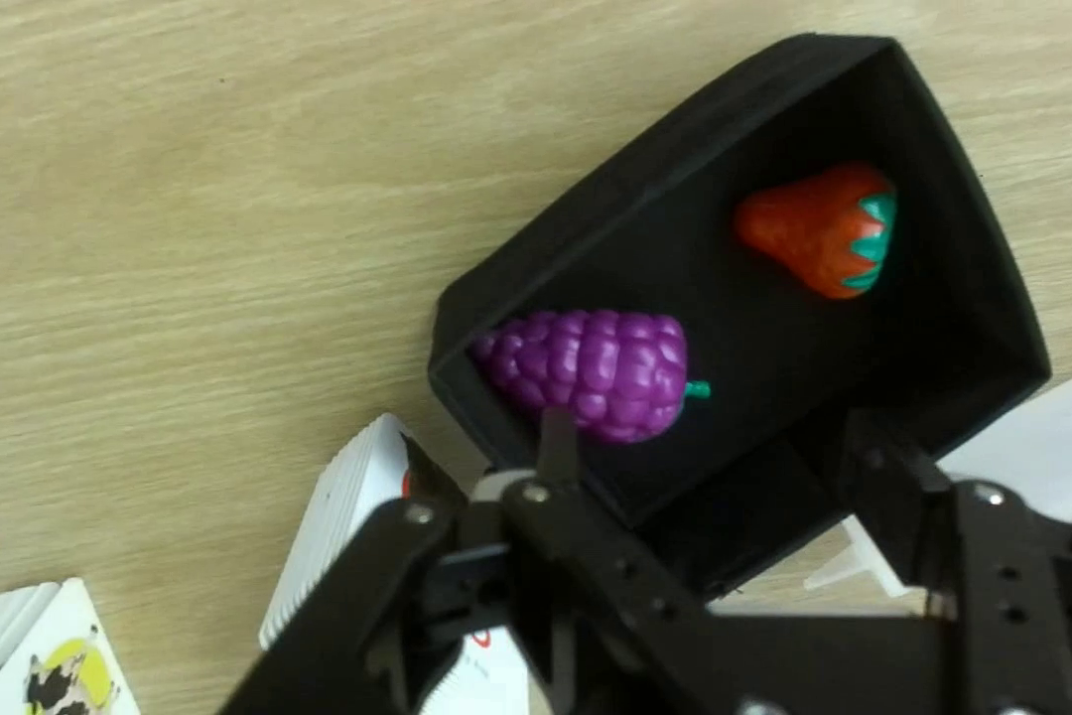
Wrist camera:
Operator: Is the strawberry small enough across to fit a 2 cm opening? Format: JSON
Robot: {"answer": false}
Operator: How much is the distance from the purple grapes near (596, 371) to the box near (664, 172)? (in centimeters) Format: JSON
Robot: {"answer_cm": 7}
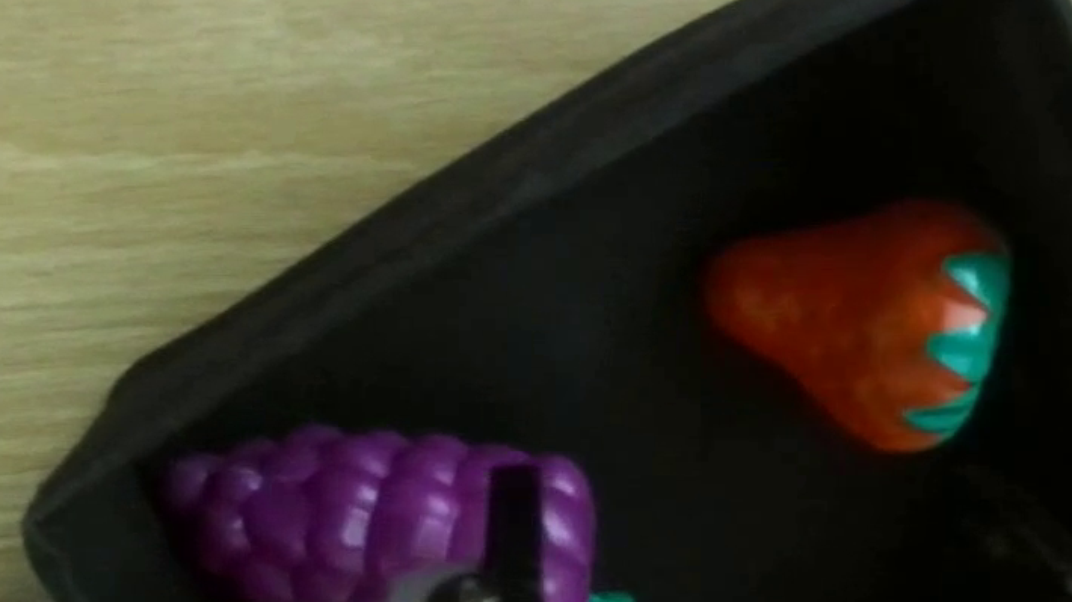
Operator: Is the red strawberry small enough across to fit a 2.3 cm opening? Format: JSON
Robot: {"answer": false}
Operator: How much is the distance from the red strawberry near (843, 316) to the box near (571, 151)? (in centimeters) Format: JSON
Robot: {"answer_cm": 6}
